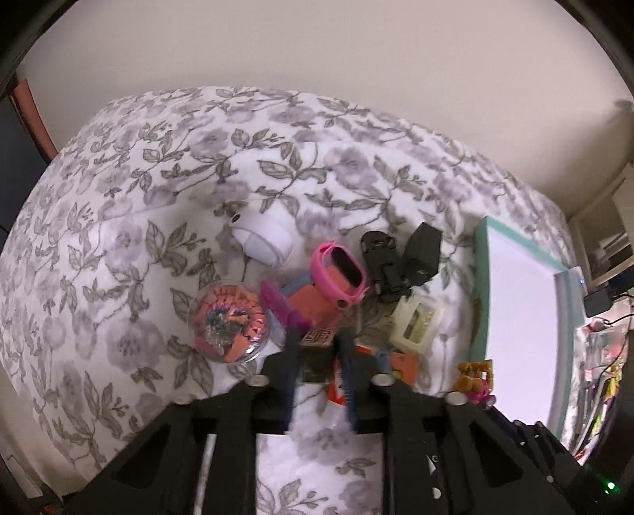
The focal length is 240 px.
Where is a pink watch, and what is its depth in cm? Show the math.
Location: (355, 277)
Opposite edges: (316, 249), (359, 301)
Apparent size = sqrt((359 - 316)^2 + (301 - 249)^2) = 67 px
True size ≈ 5.7 cm
Distance from the camera = focal length * true size / apparent size = 240 * 5.7 / 67 = 20.4 cm
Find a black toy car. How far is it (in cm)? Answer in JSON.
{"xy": [381, 258], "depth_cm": 21.9}
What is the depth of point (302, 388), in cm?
19.1
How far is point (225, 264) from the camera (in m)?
0.226
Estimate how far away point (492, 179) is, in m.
0.332
